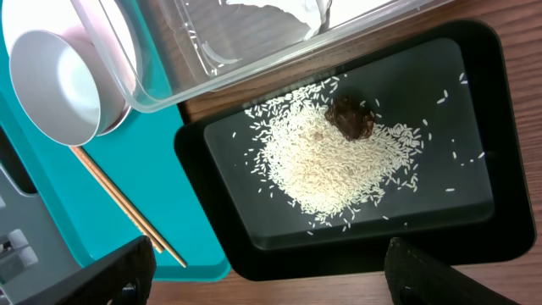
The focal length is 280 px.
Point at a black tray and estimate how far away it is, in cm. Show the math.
Pixel: (469, 225)
Opposite edges: (196, 193), (516, 134)
Span in the image = sqrt((516 - 196)^2 + (193 - 134)^2) = 325 px
Real span: about 27.1 cm
Distance from the camera = focal length * real span / span in the image = 280 * 27.1 / 325 = 23.3 cm
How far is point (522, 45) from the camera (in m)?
0.20
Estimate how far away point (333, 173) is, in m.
0.27
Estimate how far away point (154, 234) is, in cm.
38.1
